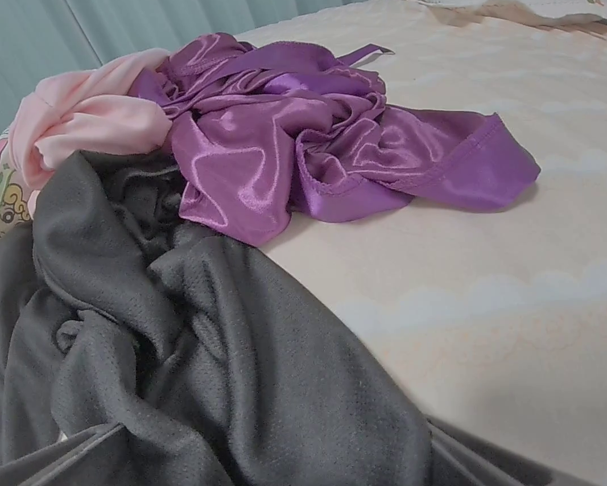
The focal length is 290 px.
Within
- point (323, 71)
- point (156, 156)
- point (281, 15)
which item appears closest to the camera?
point (156, 156)

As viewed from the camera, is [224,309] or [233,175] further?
[233,175]

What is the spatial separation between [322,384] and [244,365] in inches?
1.07

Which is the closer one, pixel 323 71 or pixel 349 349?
pixel 349 349

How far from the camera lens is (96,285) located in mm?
100

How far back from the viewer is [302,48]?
202mm

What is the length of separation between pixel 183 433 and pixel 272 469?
3.1 centimetres

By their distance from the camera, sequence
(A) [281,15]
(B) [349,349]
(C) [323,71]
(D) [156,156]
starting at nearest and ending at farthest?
(B) [349,349] → (D) [156,156] → (C) [323,71] → (A) [281,15]

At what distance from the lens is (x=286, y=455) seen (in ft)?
0.259

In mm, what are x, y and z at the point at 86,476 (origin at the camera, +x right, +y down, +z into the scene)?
(-55, 61, 49)

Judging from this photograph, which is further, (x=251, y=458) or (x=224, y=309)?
(x=224, y=309)

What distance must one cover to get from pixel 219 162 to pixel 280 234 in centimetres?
4.7

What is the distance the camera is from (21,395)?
8.6 centimetres

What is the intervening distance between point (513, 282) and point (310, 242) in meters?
0.092

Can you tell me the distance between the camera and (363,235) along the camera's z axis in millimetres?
141

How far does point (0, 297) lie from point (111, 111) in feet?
0.405

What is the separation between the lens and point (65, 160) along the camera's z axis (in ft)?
0.378

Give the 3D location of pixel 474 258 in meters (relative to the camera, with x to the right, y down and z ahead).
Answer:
(0.074, 0.005, 0.121)

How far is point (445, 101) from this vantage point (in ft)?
0.728

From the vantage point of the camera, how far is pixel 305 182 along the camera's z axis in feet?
0.432

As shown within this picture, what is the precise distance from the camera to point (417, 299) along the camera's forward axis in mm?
113

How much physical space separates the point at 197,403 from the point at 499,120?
0.192m

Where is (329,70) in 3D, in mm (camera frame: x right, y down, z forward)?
(21, -122, 197)
